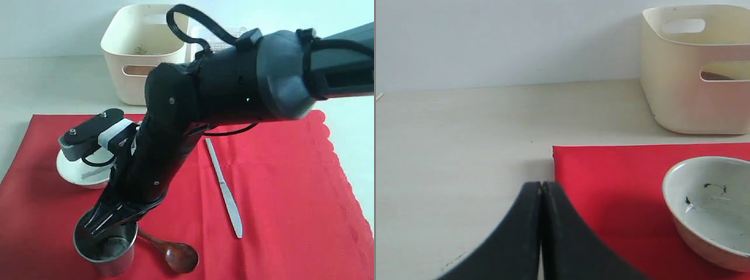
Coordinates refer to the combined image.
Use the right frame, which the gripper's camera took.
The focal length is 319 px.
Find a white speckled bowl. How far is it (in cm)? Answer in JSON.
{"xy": [711, 206], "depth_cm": 34.0}
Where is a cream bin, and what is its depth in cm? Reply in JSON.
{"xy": [691, 75], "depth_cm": 42.5}
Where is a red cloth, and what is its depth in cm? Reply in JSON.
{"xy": [607, 186], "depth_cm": 37.9}
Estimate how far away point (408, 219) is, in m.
0.376
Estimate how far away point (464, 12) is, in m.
0.608
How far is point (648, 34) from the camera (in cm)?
52.6
